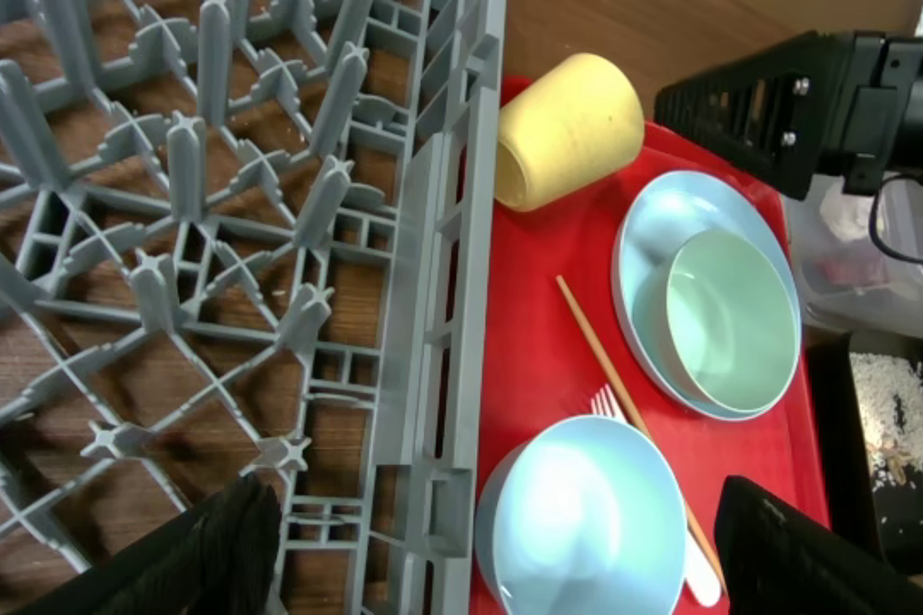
> Answer with one object name: which is closer to the gripper's fingertips, the red tray at x=556, y=240 or the round pale plate at x=689, y=204?
The red tray
> Is the claw hovering to the left of the pale green bowl at x=715, y=327? True or false?
True
> Which direction on screen, down or up, brings the round pale plate at x=689, y=204 to the pale green bowl at x=715, y=327?
Down
